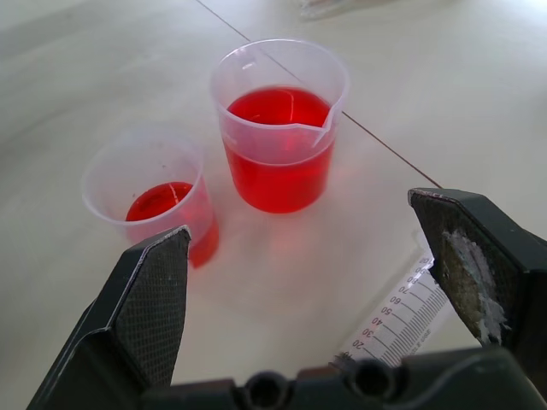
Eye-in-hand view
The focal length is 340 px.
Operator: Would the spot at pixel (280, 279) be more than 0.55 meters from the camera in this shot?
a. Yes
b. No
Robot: b
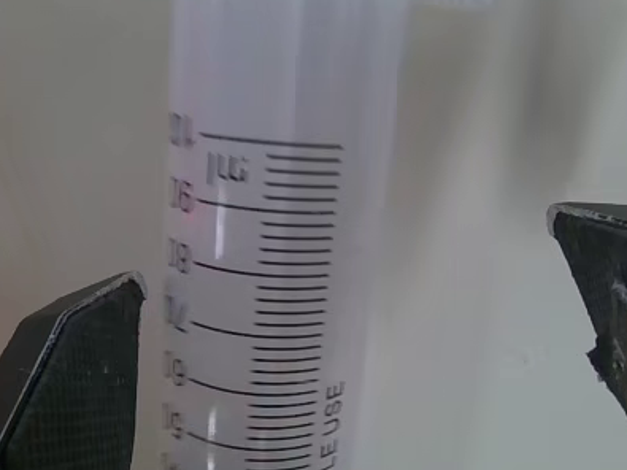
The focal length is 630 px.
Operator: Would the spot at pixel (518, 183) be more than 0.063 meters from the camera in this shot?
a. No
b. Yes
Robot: b
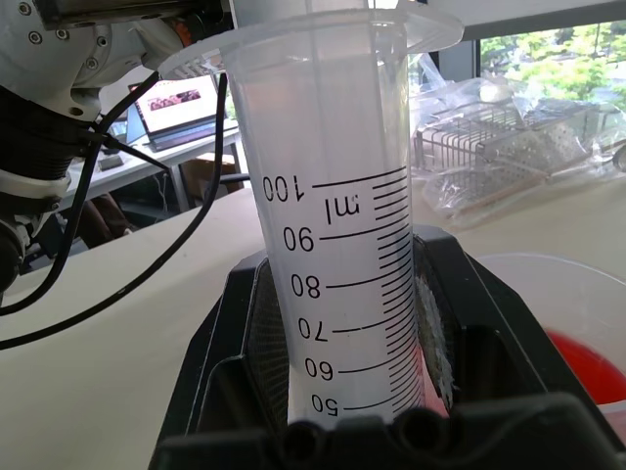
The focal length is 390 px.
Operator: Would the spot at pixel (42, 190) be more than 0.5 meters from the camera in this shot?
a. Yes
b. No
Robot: b
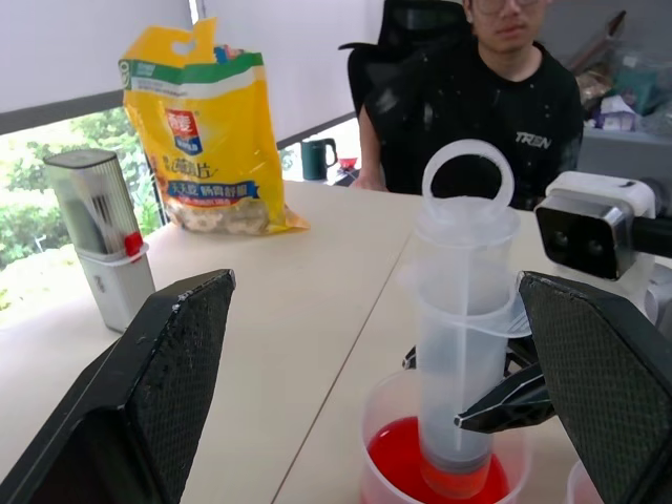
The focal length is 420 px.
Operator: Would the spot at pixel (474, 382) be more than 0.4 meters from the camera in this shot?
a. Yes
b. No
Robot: b
